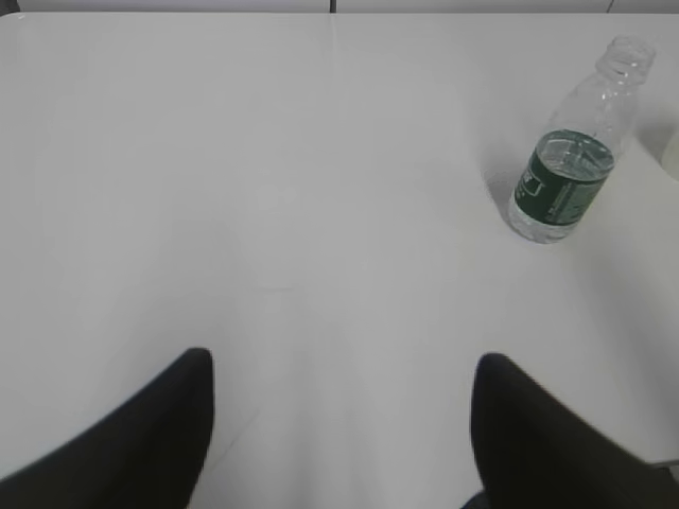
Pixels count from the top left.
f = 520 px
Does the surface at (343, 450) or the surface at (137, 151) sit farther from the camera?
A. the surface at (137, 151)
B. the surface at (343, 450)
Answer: A. the surface at (137, 151)
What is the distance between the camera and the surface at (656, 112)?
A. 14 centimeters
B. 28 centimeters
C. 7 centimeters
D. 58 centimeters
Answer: D. 58 centimeters
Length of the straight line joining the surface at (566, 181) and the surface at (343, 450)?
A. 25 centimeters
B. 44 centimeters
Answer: A. 25 centimeters
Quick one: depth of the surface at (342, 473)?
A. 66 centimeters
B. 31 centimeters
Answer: B. 31 centimeters
